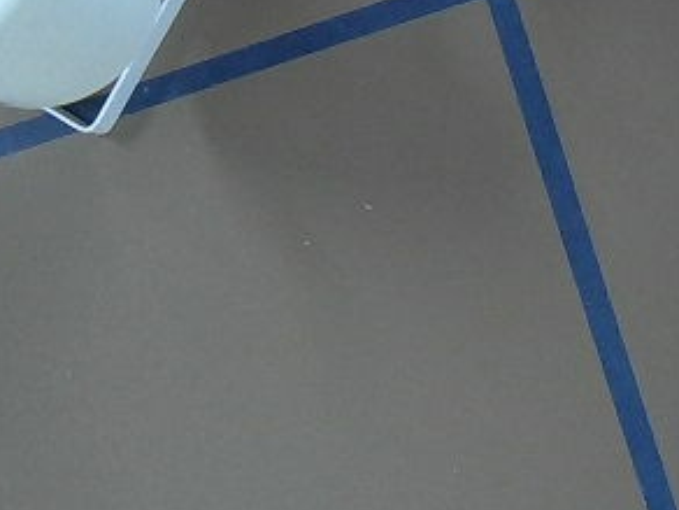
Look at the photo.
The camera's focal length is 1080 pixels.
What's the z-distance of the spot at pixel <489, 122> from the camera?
around 38.2 cm

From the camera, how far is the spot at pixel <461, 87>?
around 38.3 cm

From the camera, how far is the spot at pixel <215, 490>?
around 40.4 cm

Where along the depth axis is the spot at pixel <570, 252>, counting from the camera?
around 37.9 cm

